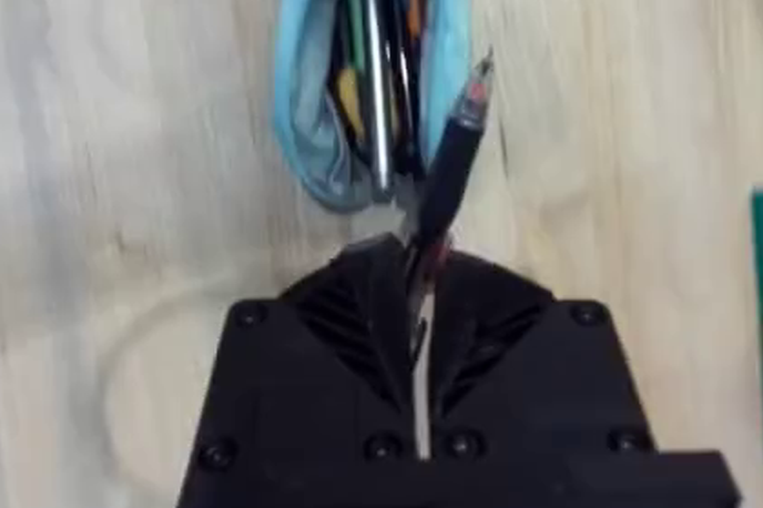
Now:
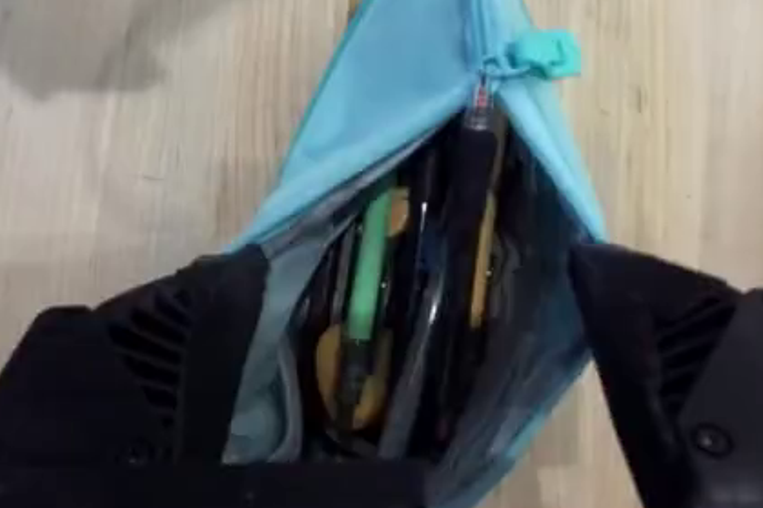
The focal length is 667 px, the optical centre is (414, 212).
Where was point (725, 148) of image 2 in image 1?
out of view
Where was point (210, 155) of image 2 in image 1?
out of view
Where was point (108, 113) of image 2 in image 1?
out of view
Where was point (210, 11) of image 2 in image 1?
out of view
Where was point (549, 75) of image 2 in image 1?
out of view
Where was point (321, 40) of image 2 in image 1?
out of view
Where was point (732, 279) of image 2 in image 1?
out of view
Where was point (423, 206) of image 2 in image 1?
out of view
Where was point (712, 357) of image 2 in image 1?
on the gripper
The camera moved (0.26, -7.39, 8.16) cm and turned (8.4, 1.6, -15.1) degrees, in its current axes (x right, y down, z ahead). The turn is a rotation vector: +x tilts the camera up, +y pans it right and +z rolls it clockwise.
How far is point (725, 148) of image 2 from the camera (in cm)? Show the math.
Same point in image 1: out of view, so can't triangulate
Depth by eye: about 33.0 cm
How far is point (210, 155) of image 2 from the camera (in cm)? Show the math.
Same point in image 1: out of view, so can't triangulate
Depth by eye: about 28.4 cm
